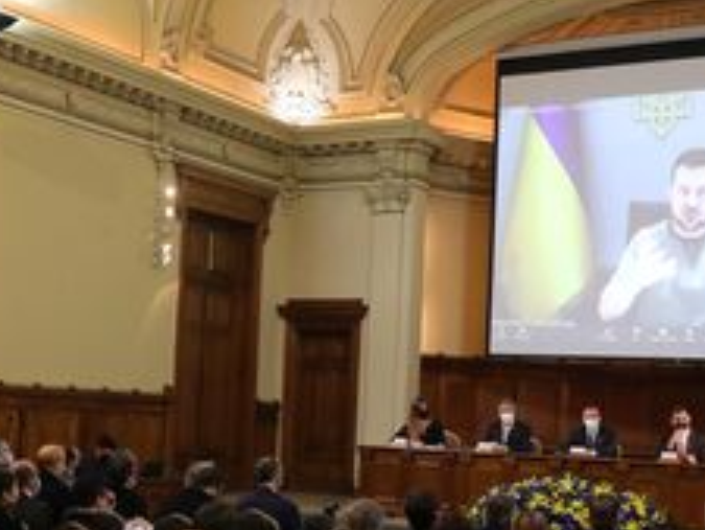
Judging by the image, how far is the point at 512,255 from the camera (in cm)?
1331

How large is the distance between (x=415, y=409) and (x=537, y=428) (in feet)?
9.24

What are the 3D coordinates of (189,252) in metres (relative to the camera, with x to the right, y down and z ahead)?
(-1.71, -0.13, 13.24)

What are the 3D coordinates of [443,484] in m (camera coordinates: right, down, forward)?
(0.80, 1.96, 11.41)

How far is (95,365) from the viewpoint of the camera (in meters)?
11.6

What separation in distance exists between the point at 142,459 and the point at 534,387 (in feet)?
15.7

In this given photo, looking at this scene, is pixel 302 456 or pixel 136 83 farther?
pixel 302 456

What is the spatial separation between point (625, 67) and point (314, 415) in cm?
496

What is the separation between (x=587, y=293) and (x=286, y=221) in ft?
11.8

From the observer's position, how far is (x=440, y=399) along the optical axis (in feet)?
48.4

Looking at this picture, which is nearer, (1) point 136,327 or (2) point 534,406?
(1) point 136,327

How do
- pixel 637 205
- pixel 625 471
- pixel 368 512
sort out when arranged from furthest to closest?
1. pixel 637 205
2. pixel 625 471
3. pixel 368 512

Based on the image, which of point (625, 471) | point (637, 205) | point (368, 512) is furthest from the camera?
point (637, 205)

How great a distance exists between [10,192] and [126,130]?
1.67m

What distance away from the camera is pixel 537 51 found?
13.4m

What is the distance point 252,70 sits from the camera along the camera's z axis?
13.9 metres

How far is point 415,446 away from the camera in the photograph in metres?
11.7

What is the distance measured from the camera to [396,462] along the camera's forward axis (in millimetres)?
11800

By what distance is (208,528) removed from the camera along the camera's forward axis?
4.91 meters

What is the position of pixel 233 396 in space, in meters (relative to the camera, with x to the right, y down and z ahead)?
(-1.31, 1.44, 13.85)

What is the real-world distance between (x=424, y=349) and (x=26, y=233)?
555 centimetres

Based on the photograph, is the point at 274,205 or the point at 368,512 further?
the point at 274,205

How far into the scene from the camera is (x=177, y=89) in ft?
40.8
